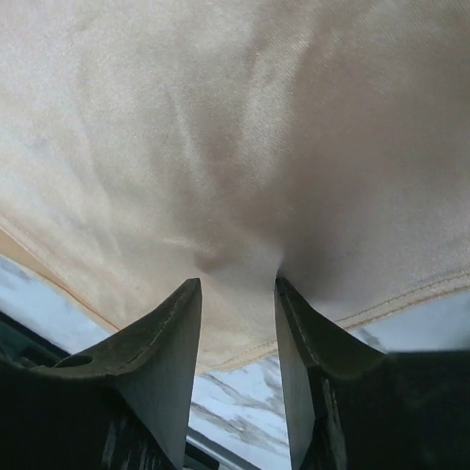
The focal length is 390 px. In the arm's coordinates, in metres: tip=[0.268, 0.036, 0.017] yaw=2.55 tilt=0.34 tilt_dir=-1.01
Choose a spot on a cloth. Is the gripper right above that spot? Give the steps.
Cloth: at (358, 149)
Spot straight below the gripper: (242, 278)
Gap right in the image ≈ 0.035 m
Gap up in the image ≈ 0.063 m
Image right, in the arm's axes = (cos(yaw), sin(yaw)) = (cos(2.55), sin(2.55)) = (-0.830, 0.558)
Image up, in the arm's axes = (-sin(yaw), cos(yaw)) = (-0.558, -0.830)
Move = gap right × image right + gap up × image up = 0.035 × (-0.830, 0.558) + 0.063 × (-0.558, -0.830) = (-0.064, -0.033) m
Target = tip + move = (0.268, 0.036) + (-0.064, -0.033) = (0.204, 0.003) m
Length of the move = √((-0.064)² + (-0.033)²) = 0.072 m
Lined up (within 0.02 m)? 0.072 ≥ 0.02, so no
